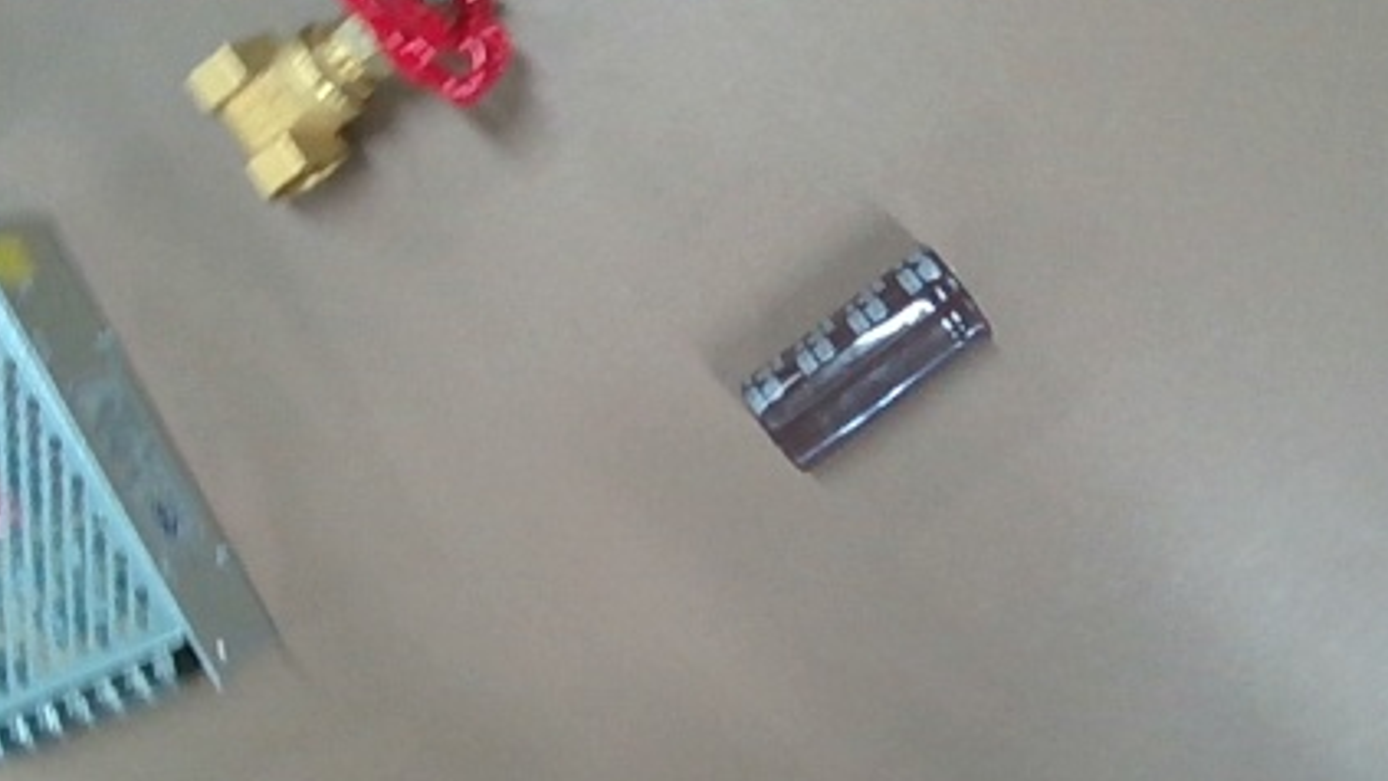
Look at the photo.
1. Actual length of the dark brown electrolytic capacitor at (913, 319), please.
60 mm
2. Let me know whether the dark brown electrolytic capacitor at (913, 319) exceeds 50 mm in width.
No
